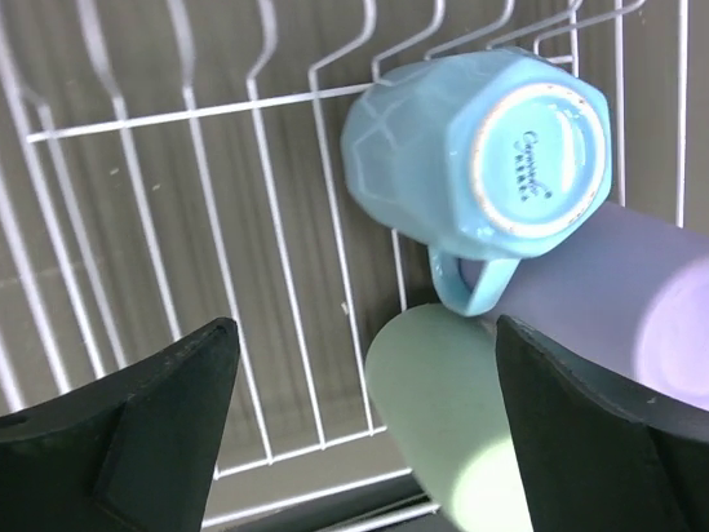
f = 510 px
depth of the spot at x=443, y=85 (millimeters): 161
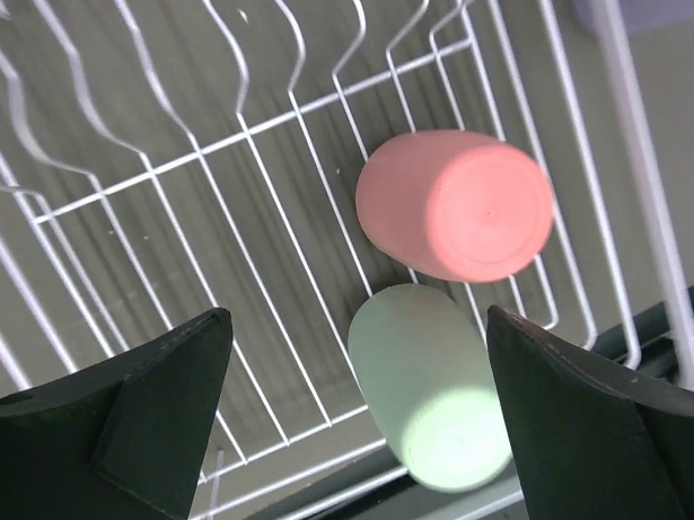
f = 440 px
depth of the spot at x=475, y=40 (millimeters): 273
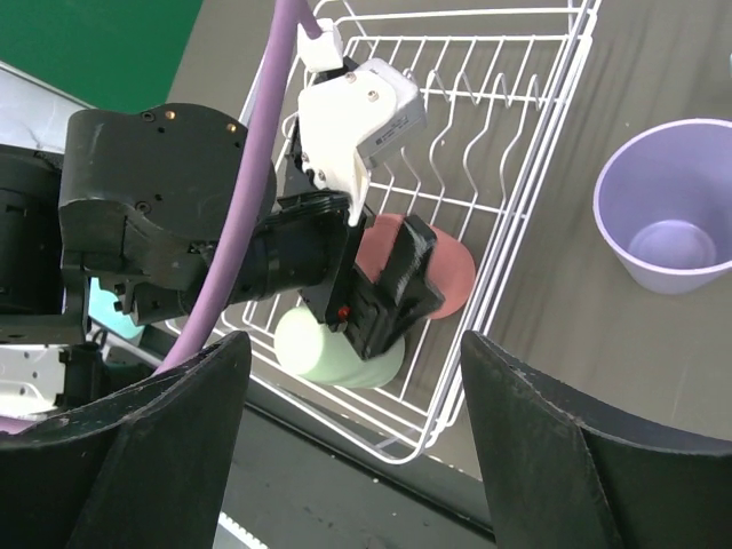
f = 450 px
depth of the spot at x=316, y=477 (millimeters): 452
